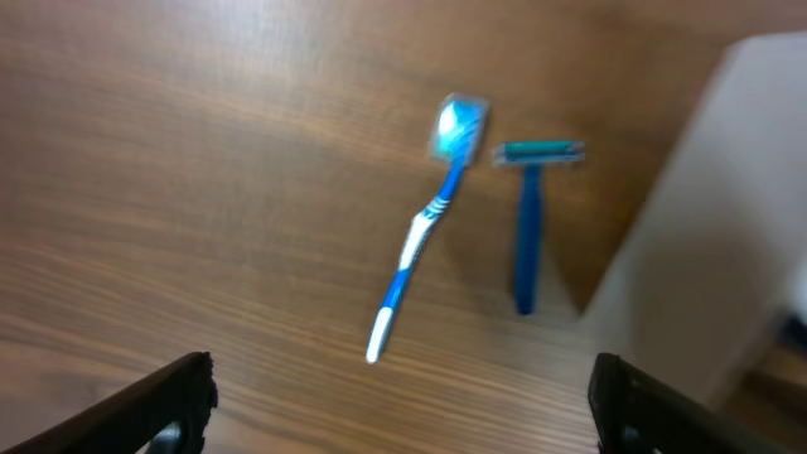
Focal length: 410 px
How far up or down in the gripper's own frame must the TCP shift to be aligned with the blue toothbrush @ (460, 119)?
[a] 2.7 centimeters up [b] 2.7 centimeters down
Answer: a
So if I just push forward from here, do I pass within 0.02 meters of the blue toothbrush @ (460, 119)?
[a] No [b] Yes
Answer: a
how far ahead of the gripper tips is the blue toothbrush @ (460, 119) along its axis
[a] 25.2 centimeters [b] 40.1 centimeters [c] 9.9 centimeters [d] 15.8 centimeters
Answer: d
